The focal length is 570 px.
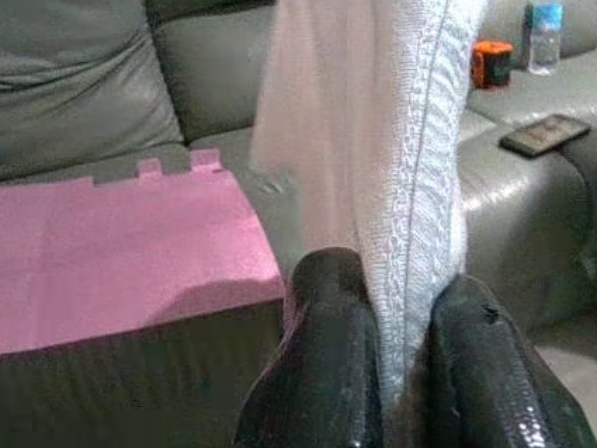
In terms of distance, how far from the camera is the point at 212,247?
2.460ft

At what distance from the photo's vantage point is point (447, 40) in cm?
7.8

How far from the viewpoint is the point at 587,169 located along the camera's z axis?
2.917 feet

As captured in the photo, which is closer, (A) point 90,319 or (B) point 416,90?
(B) point 416,90

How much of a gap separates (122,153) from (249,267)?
44.3cm

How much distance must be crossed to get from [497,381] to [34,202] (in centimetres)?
90.7

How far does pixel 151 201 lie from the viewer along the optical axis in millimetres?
861

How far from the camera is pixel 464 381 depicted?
6.2 centimetres

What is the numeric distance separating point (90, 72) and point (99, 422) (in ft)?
1.971

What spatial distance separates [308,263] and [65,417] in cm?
69.6

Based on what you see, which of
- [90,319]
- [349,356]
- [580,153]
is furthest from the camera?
[580,153]

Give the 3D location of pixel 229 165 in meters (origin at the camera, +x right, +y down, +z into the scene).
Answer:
(-0.113, -0.097, 0.967)

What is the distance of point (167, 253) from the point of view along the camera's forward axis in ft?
2.446

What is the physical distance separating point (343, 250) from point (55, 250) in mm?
753

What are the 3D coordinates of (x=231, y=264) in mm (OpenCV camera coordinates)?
(-84, 51, 720)

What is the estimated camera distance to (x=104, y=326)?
63.9 centimetres

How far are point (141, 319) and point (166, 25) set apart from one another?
0.644m

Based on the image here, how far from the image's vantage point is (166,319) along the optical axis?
2.147 ft

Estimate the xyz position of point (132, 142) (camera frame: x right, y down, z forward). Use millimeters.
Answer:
(-293, -144, 1050)

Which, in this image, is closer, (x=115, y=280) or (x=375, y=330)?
(x=375, y=330)

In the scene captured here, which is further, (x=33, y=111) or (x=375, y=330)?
(x=33, y=111)

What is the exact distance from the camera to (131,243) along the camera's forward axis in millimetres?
770

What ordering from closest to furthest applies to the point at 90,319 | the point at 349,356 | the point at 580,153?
1. the point at 349,356
2. the point at 90,319
3. the point at 580,153
